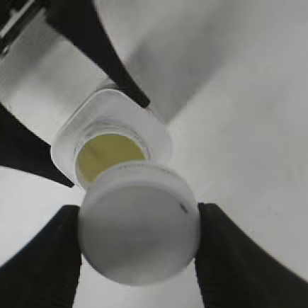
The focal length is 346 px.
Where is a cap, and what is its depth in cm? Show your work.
Pixel: (139, 232)
Edge pixels: (139, 161), (139, 284)
Size in the image = 284 - 161 = 123 px
True size ≈ 3.9 cm
Distance = focal length × true size / size in the image = 346 × 3.9 / 123 = 11.0 cm
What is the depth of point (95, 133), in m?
0.160
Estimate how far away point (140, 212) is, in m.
0.102
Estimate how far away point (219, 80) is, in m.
0.271
